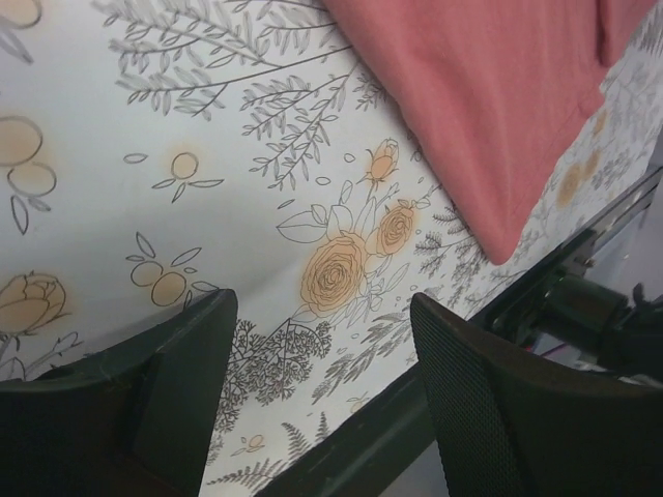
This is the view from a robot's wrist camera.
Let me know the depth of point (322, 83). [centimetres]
About 14.4 cm
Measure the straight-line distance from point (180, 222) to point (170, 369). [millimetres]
About 55 mm
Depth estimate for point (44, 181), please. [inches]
About 4.0 in
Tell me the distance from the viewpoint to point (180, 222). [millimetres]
About 130 mm
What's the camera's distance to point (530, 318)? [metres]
About 0.382 m
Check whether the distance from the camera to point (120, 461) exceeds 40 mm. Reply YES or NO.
YES
